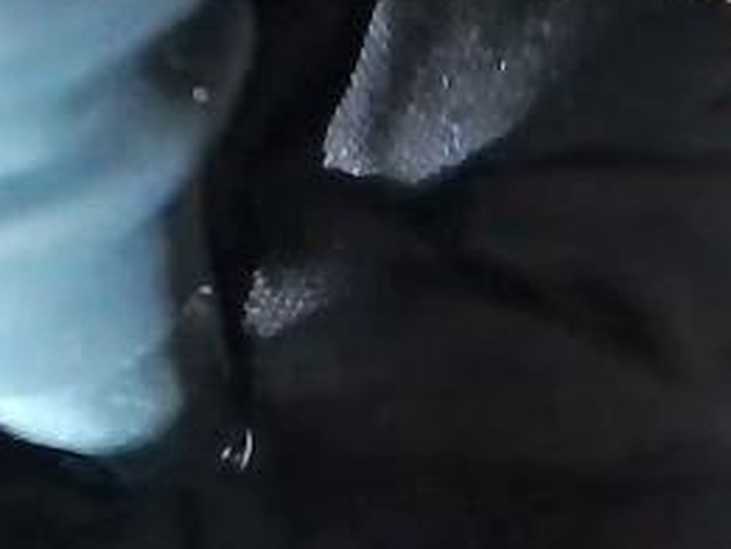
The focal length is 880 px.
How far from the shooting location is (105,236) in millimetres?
66

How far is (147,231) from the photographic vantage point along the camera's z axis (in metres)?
0.069

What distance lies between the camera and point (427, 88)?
0.088 metres

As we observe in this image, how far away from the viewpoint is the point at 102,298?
7.0 cm

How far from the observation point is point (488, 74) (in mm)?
88

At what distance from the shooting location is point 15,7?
0.050 m

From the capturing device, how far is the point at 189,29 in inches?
2.53

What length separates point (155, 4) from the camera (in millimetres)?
55
